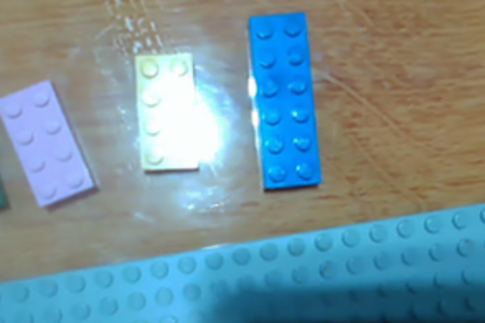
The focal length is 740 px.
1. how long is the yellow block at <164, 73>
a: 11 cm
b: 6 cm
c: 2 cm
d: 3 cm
d
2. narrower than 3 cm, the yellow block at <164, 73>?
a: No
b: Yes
b
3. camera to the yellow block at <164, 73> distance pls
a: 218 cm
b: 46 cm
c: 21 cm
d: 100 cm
c
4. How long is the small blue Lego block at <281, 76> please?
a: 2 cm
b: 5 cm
b
